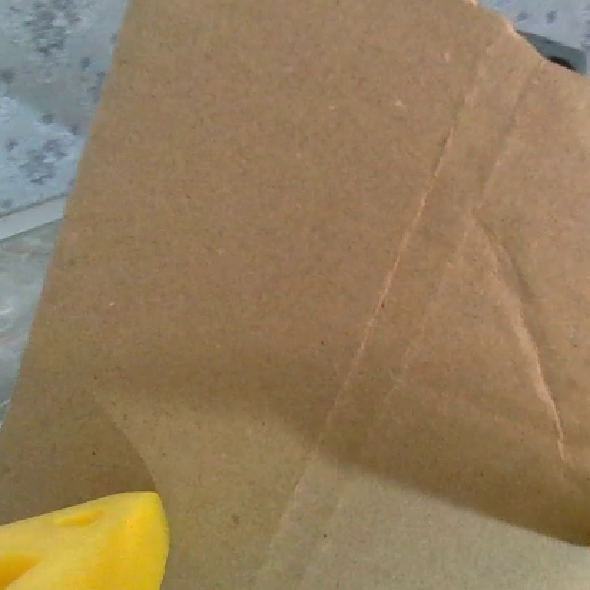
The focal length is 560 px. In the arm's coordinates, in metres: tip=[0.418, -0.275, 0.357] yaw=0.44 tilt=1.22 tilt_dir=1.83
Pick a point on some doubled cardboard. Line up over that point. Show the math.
Doubled cardboard: pixel (397, 294)
Going straight down, the gripper lands at: (378, 524)
Offset right in the picture: about -0.011 m, ignoring height (the point only appears right of the landing spot because of the viewpoint)
Offset up in the picture: about 0.024 m
Picture right, in the arm's axes = (cos(yaw), sin(yaw)) = (cos(0.44), sin(0.44)) = (0.905, 0.426)
Picture up, in the arm's axes = (-sin(yaw), cos(yaw)) = (-0.426, 0.905)
Move = offset right * picture right + offset up * picture up = -0.011 * (0.905, 0.426) + 0.024 * (-0.426, 0.905) = (-0.020, 0.017) m
New position = tip + move = (0.418, -0.275) + (-0.020, 0.017) = (0.398, -0.258) m
Distance to move = sqrt((-0.020)^2 + 0.017^2) = 0.026 m
Already lined up (within 0.02 m)? 0.026 >= 0.02, so no
